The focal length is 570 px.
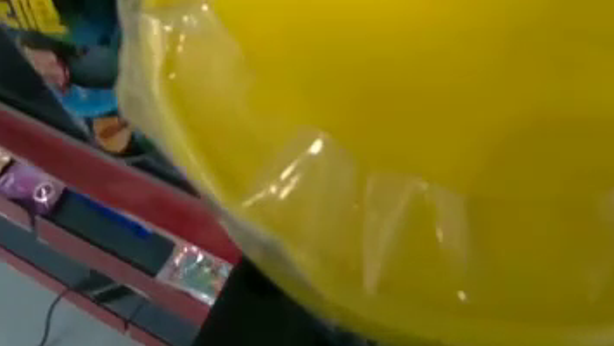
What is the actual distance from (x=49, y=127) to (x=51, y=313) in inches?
38.91

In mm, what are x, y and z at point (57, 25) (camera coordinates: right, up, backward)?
(-120, 72, -294)

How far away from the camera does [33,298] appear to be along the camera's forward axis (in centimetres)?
132.0

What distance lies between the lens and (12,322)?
1310 millimetres

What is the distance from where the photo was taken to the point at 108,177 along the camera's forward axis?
41.3 cm

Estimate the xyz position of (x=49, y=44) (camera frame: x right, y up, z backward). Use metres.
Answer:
(-0.128, 0.065, -0.304)

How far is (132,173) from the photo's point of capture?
39.9 centimetres

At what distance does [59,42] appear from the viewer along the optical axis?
303mm

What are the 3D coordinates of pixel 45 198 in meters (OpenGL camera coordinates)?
(-0.377, -0.035, -0.895)

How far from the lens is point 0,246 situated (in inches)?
51.94

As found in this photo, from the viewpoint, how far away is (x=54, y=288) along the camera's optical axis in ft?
4.211

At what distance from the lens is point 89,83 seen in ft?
1.079

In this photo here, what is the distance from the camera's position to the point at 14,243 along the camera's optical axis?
1314 millimetres
